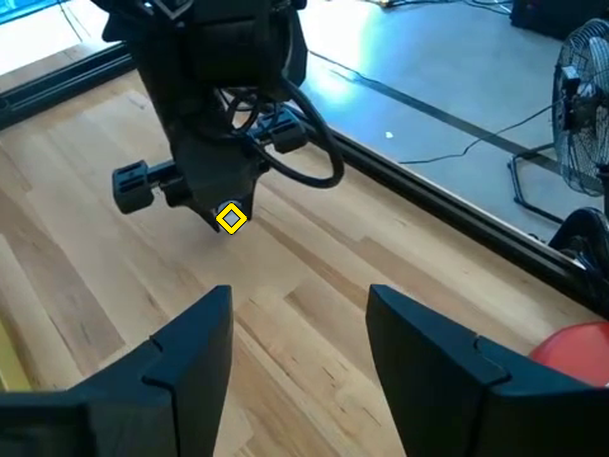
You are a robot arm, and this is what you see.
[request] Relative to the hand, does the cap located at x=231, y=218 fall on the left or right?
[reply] Left.
